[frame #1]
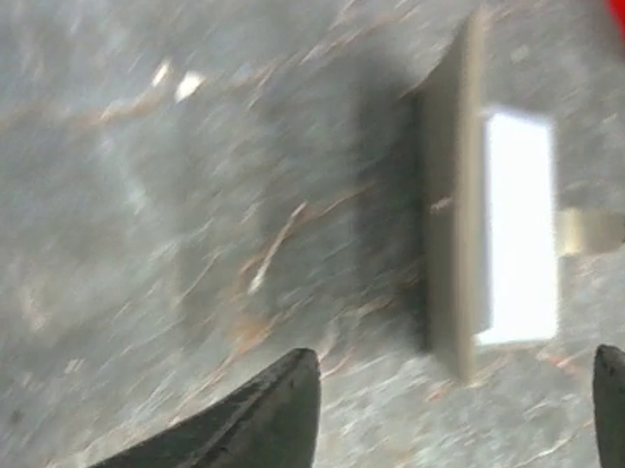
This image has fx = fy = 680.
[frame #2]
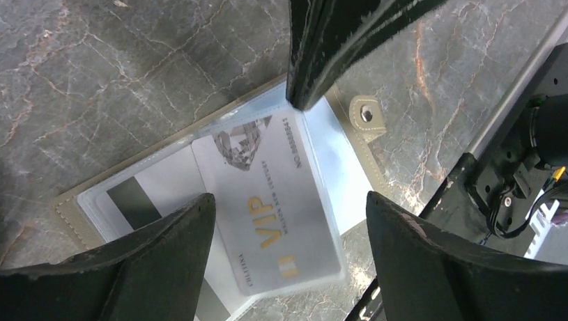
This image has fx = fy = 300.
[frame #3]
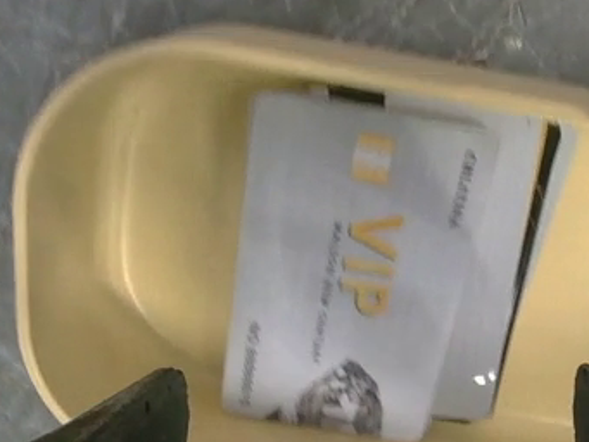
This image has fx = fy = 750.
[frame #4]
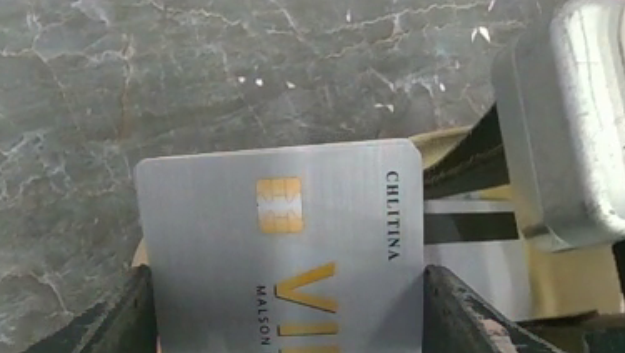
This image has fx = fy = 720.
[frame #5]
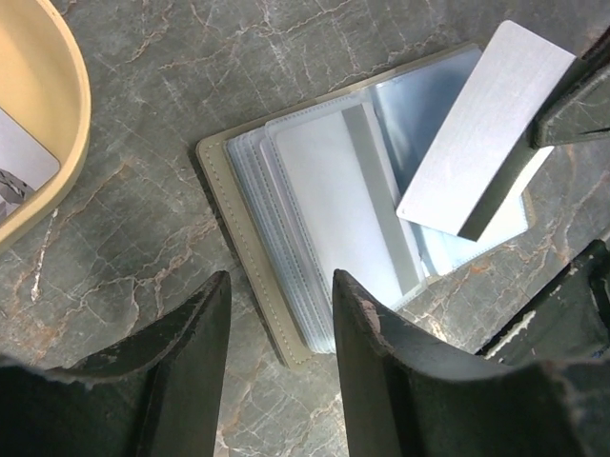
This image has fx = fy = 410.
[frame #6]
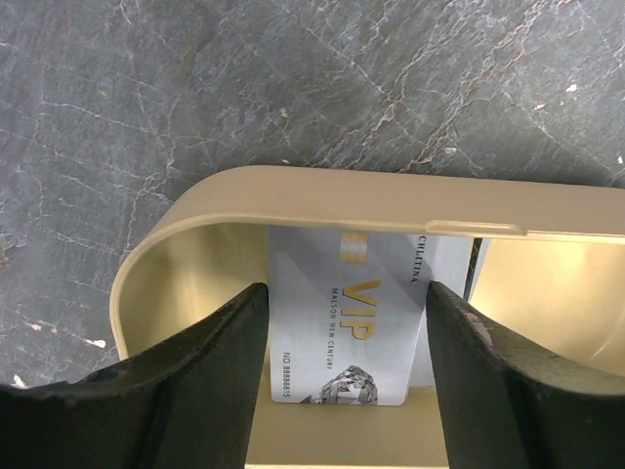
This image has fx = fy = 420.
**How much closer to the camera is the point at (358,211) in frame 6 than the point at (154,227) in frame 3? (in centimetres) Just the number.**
9.0

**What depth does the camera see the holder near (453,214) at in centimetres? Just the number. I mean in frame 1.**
23.8

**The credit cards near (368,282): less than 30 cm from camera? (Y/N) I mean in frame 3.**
Y

